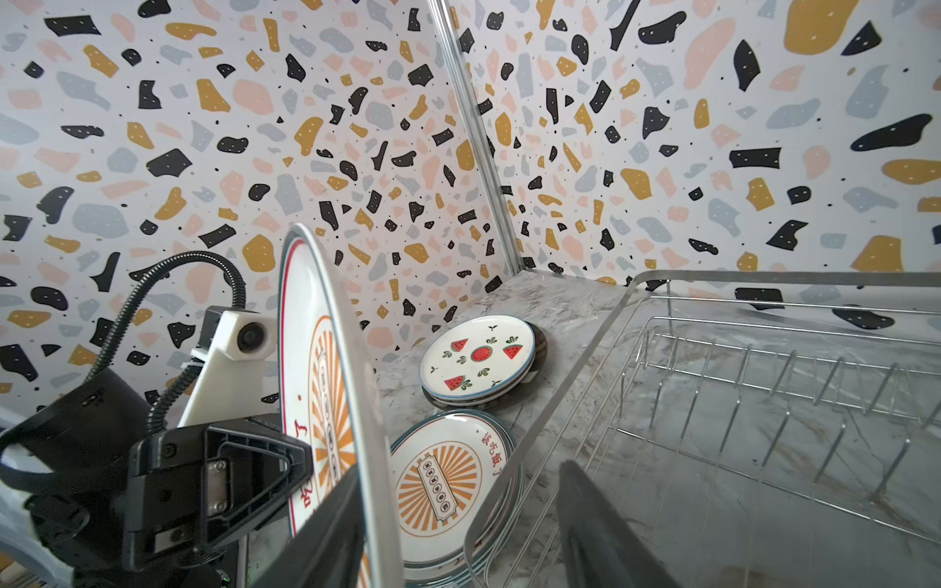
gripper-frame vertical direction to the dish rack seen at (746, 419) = down
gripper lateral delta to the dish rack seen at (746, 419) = 0.31 m to the right
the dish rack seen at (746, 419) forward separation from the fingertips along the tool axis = 0.19 m
